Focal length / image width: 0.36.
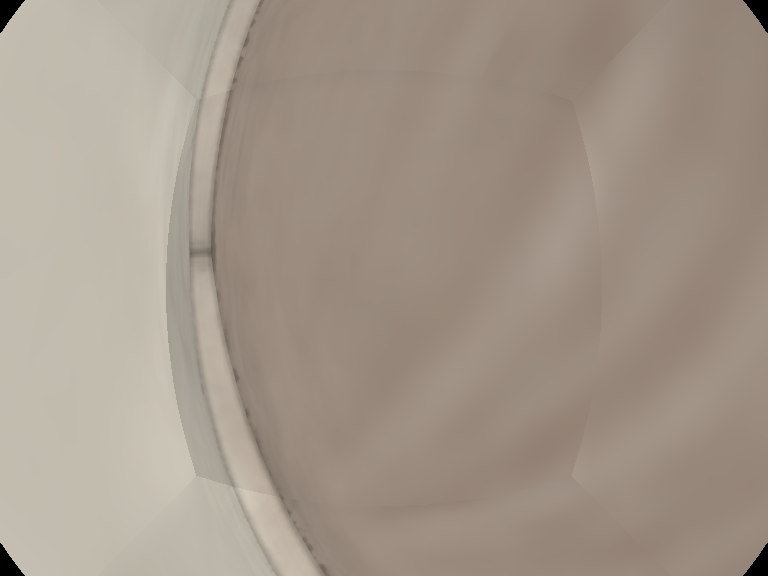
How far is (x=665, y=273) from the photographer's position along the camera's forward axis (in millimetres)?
71

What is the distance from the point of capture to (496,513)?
0.455ft

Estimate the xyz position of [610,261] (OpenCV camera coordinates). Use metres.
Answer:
(0.097, -0.011, 0.091)

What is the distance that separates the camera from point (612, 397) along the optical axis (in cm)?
9.0

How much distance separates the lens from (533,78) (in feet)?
0.33

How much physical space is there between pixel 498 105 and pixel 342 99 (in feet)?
0.62

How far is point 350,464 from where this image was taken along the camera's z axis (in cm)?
30.3

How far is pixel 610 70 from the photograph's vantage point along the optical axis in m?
0.07

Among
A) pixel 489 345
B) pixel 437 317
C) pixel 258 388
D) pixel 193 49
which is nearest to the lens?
pixel 489 345

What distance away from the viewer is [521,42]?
3.86 inches

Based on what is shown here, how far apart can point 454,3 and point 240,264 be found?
79.5 centimetres

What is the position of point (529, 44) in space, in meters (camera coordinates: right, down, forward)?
(0.080, -0.133, 0.095)

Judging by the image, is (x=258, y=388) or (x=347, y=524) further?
(x=258, y=388)

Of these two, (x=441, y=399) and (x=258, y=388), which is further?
(x=258, y=388)

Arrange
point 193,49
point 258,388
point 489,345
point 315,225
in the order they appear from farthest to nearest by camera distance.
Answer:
point 258,388 → point 193,49 → point 315,225 → point 489,345

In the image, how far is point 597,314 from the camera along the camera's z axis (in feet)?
0.32

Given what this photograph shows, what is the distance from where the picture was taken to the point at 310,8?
31.1 cm

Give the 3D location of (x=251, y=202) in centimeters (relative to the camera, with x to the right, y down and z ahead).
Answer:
(-31.2, -20.2, 58.2)

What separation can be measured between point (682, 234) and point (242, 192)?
84.8 centimetres

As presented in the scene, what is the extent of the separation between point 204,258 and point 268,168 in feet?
6.55

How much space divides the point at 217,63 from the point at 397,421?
2.11 meters

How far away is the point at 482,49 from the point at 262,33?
1086 mm
